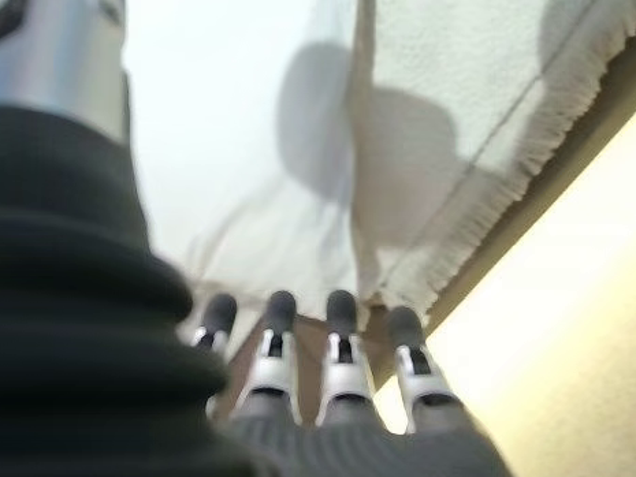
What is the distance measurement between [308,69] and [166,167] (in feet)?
0.643

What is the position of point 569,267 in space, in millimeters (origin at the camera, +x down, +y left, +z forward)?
(43, -356, 614)

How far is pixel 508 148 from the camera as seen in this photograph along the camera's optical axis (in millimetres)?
458

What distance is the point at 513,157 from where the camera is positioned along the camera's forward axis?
46.5cm

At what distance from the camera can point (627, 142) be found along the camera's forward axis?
2.074 feet

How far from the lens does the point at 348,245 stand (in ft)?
1.381

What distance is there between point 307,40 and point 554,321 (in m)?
0.499

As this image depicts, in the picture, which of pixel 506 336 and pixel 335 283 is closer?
pixel 335 283

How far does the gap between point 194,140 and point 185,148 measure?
16mm

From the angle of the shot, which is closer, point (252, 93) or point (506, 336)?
point (252, 93)

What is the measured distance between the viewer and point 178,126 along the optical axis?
0.477 metres

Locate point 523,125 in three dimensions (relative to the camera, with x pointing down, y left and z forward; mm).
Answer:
(-116, -210, 453)

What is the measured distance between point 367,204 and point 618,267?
0.379m

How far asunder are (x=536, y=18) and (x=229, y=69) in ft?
1.033

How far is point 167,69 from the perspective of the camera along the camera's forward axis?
1.665 feet

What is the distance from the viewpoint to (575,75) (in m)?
0.449

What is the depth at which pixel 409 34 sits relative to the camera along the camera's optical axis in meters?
0.459

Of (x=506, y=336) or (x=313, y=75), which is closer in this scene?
(x=313, y=75)

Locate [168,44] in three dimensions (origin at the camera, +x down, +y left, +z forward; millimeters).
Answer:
(-241, 187, 514)

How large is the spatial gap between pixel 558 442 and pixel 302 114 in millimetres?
527

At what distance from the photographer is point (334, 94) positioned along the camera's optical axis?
424 mm
